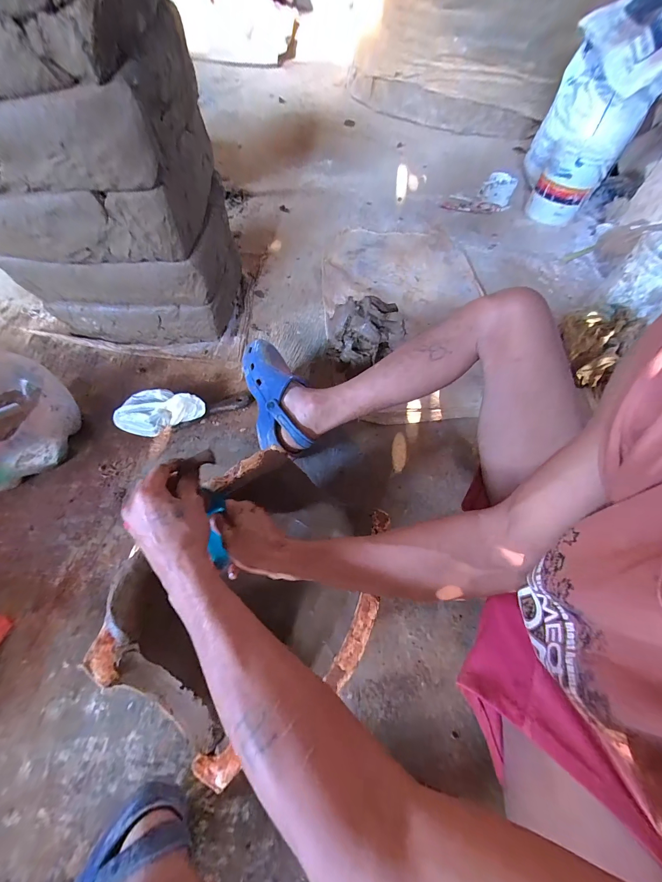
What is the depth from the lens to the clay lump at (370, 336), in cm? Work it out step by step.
Edges: (326, 331), (405, 331)
Real span parallel to the image plane ≈ 18.2 cm
Span in pixels = 405 - 326 = 79 px
Focal length ≈ 320 px
Distance = focal length * real span / span in pixels = 320 * 18.2 / 79 = 73.7 cm
